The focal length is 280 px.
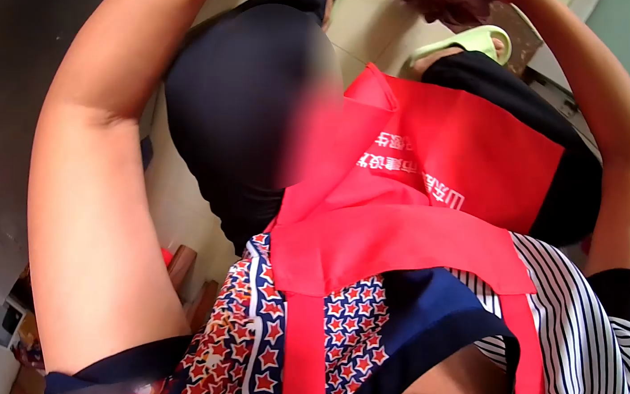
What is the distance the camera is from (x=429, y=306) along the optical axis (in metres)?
0.125

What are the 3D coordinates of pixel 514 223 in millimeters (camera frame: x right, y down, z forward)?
(230, 30, 257)

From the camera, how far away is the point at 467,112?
30.7 centimetres

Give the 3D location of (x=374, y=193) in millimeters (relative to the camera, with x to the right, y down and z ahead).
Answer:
(69, -4, 318)

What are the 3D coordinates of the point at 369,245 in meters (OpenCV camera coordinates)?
(0.038, 0.034, 0.189)

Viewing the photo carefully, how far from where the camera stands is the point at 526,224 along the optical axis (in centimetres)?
24.6

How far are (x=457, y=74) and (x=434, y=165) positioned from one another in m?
0.209

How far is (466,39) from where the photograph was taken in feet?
1.450

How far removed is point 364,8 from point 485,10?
0.315m

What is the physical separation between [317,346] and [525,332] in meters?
0.134

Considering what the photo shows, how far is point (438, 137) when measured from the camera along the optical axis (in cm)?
32.8

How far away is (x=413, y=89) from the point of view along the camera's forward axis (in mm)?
378

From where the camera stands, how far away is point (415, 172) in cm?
37.9

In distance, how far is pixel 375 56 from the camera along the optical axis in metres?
0.556

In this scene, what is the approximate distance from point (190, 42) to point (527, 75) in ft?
2.393

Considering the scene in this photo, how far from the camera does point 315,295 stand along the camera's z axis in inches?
6.47

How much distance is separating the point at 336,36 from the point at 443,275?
579mm

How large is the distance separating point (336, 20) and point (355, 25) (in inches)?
1.68
